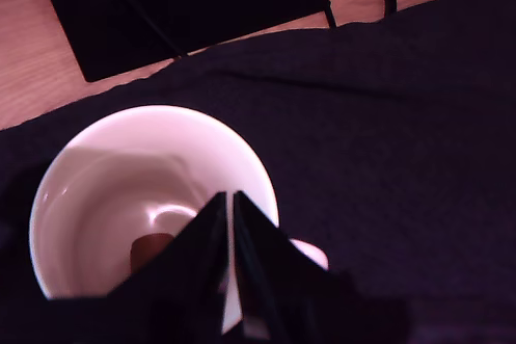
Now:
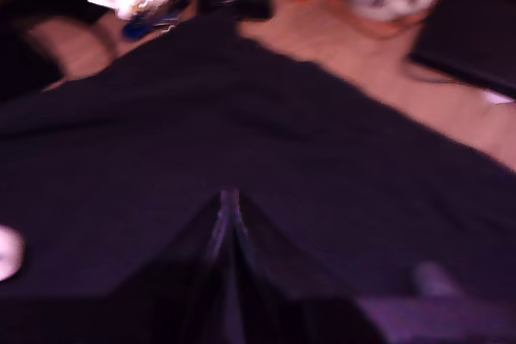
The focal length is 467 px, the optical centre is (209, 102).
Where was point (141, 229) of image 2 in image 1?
[441, 271]
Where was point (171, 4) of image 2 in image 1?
out of view
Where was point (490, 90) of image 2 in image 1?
out of view
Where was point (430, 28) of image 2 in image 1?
out of view
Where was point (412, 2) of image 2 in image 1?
out of view
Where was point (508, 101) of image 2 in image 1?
out of view
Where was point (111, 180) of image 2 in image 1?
[402, 184]
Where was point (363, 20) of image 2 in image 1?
out of view
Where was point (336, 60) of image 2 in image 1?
out of view
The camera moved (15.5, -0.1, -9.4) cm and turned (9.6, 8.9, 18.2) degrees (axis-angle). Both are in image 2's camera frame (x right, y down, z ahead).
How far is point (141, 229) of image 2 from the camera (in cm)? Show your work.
Same point in image 1: (441, 271)
Lens distortion: small
Without the rotation = (441, 271) rotated by (-9.6, -8.9, -18.2) degrees = (420, 277)
Disparity in x = 420 − 141 = 279 px
Pixels from centre = 420 − 209 = 211 px
Depth = (focal length × move right − pixels from centre × move ahead) / disparity = (467 × 15.5 − 211 × (-9.4)) / 279 = (7238.5 − (-1983.4)) / 279 = 9221.9 / 279 = 33.1 cm
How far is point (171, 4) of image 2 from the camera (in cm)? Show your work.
Same point in image 1: out of view, so can't triangulate
Depth ≈ 53.3 cm
